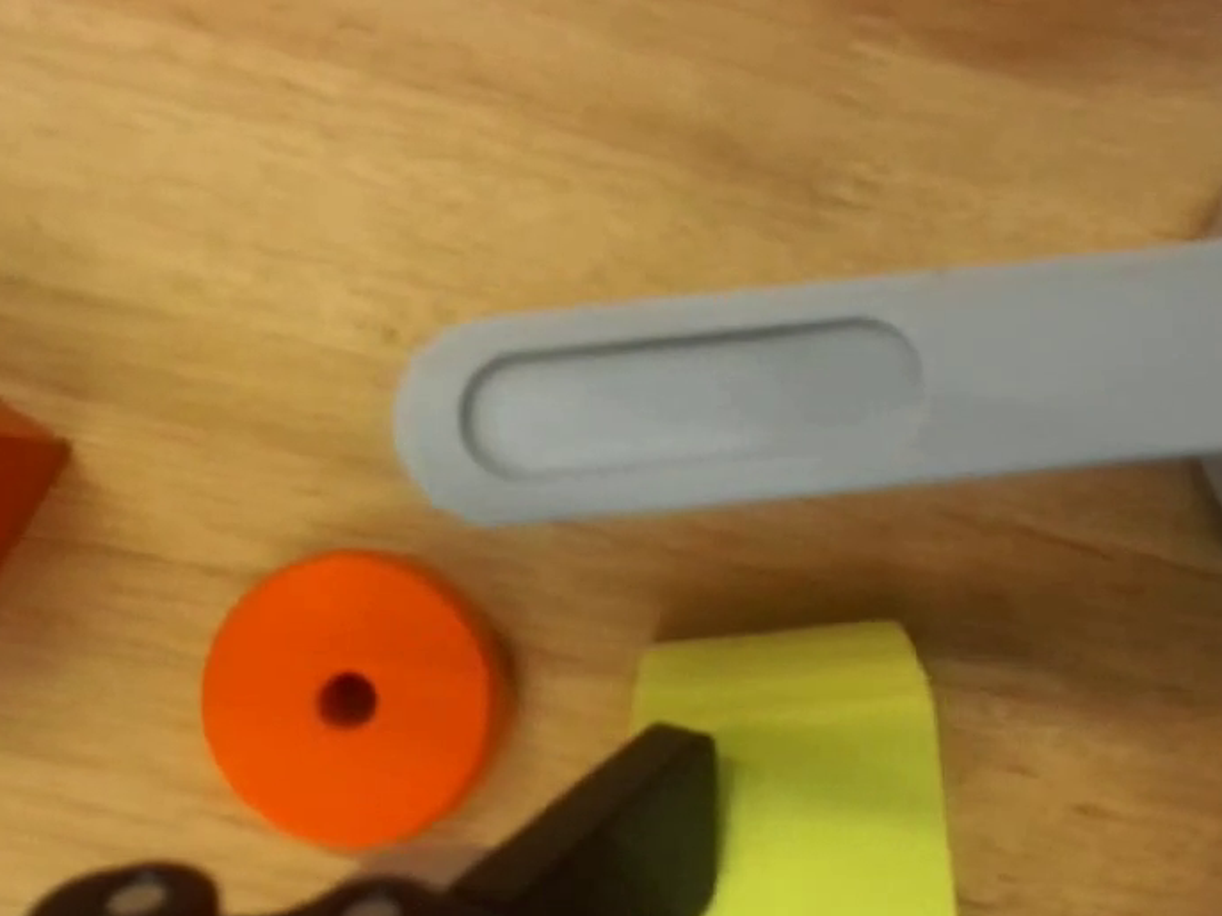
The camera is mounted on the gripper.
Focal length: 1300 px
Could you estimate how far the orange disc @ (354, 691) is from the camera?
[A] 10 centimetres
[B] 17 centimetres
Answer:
[B] 17 centimetres
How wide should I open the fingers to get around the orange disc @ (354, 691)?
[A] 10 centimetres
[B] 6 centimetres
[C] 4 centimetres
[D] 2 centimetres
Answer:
[C] 4 centimetres
